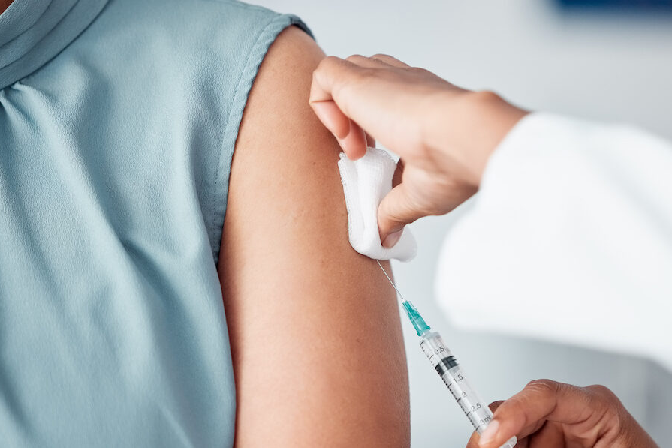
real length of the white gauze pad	0.050 m
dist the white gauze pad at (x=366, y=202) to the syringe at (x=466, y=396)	0.104 m
